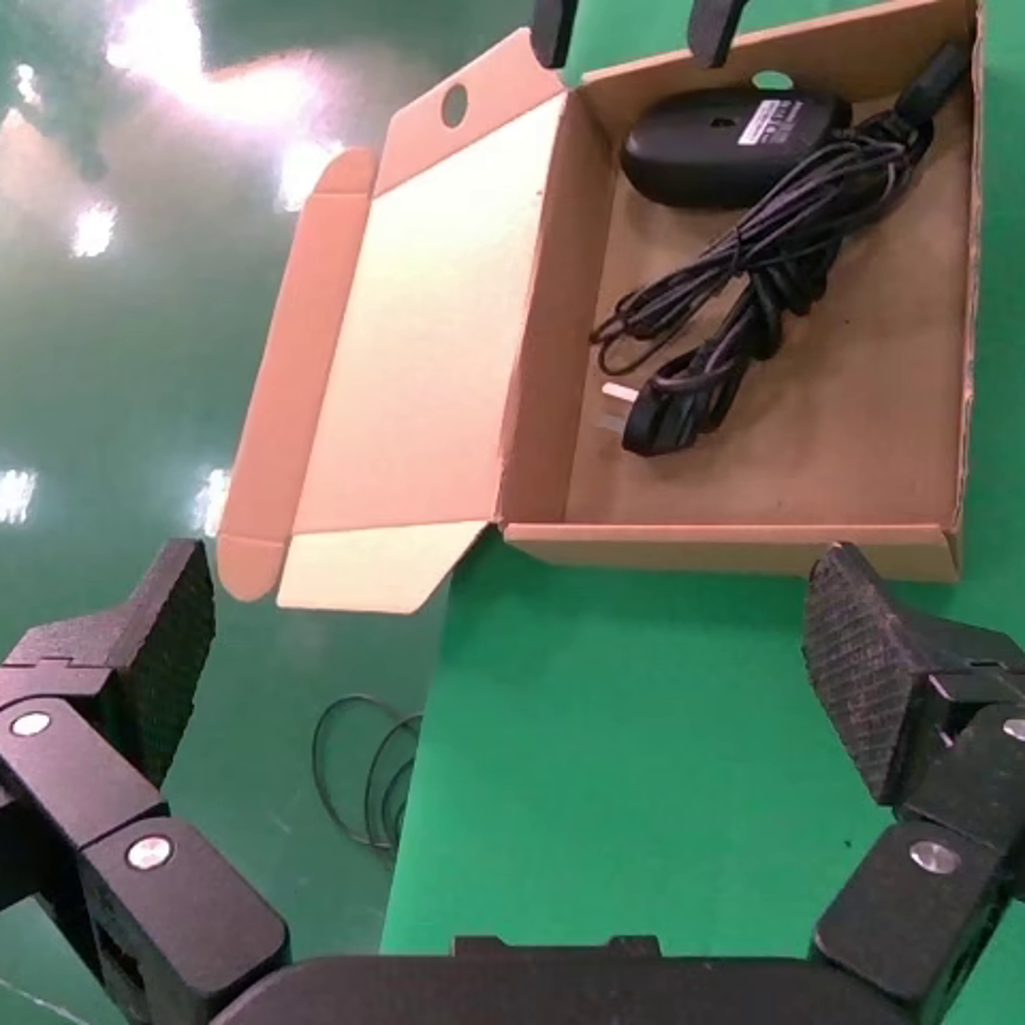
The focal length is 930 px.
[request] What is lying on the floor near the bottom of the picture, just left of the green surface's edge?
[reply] A loosely coiled thin dark cable
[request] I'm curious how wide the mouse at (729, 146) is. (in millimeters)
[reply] around 57 mm
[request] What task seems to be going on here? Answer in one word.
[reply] Packing
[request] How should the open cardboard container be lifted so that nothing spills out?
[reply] Close its lid first and keep it level while lifting it from underneath.
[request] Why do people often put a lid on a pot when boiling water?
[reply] A lid traps heat, so the water boils faster.
